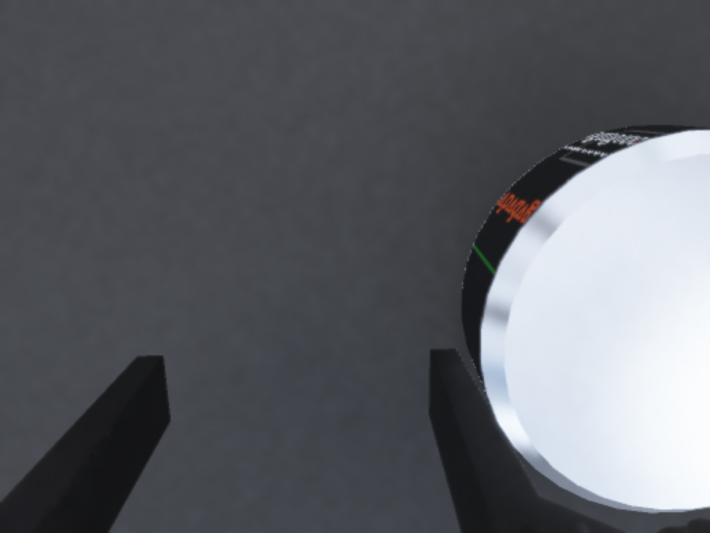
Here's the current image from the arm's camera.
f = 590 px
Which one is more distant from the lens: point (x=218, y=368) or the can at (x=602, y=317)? point (x=218, y=368)
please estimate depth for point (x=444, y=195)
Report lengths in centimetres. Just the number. 14.6
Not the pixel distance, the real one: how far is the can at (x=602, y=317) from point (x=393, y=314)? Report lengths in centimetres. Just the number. 5.5
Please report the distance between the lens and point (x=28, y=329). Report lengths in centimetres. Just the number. 15.8
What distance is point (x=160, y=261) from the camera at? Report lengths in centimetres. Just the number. 15.2
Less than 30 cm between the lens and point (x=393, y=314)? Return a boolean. true
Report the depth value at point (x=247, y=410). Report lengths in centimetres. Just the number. 16.3
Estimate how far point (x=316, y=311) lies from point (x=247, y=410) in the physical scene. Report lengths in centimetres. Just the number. 3.5
